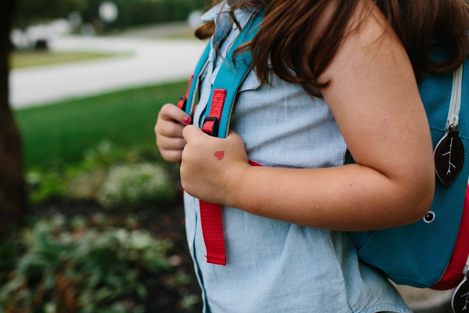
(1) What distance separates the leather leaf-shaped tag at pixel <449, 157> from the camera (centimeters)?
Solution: 46.9 cm.
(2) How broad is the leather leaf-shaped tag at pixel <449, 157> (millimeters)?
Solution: 29 mm.
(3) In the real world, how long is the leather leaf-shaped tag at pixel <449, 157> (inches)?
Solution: 2.0 in.
